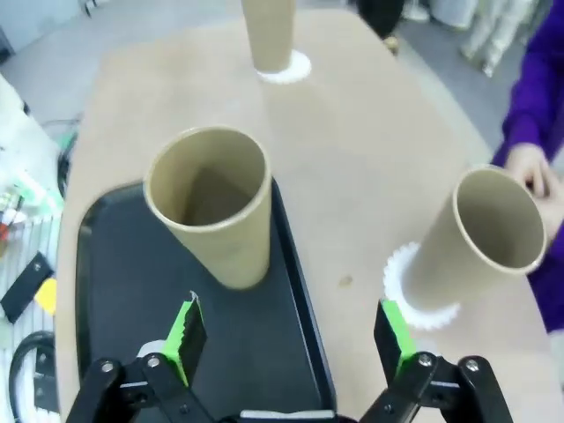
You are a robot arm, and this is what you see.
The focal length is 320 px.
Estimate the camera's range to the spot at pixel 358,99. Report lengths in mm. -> Close to 468 mm.
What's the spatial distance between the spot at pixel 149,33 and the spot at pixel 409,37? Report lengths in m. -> About 2.077 m, straight-line.
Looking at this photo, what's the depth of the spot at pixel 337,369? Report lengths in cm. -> Its depth is about 28.8 cm.
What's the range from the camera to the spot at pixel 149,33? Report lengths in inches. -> 83.2 in, roughly.
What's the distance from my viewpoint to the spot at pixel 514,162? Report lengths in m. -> Roughly 0.316 m.
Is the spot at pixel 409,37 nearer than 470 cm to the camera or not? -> Yes
